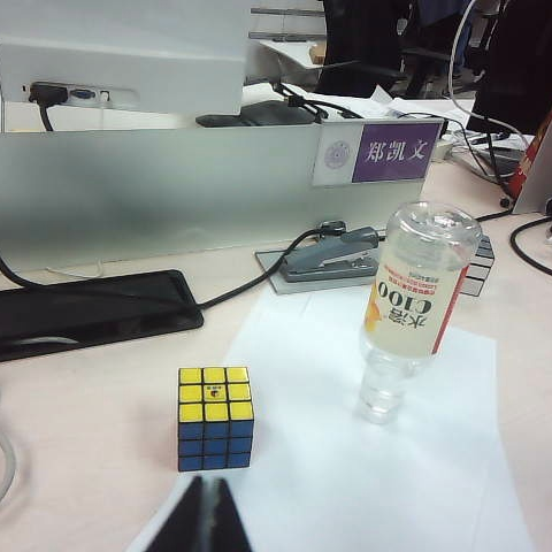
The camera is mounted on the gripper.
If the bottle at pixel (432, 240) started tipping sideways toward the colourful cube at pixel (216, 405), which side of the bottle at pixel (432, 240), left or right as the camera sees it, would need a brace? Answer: Left
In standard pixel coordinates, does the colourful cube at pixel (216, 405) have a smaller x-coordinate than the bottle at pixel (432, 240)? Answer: Yes
